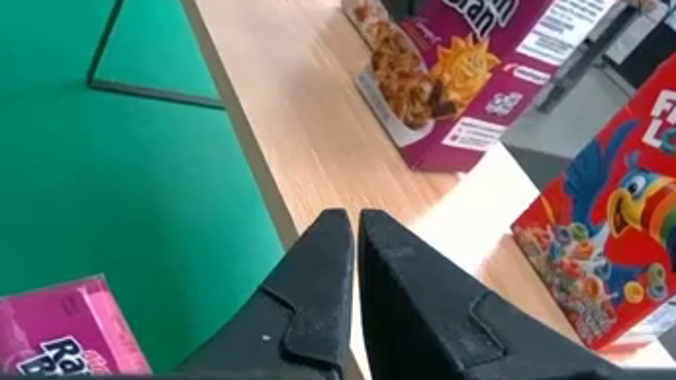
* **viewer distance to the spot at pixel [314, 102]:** 32.4 cm.
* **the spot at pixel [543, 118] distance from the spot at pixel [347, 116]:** 344.0 cm.
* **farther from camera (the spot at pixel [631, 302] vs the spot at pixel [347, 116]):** The spot at pixel [347, 116].
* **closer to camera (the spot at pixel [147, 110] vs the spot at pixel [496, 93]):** The spot at pixel [496, 93].
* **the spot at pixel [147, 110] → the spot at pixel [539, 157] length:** 283.9 cm.
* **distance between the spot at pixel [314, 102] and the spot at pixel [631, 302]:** 17.0 cm.
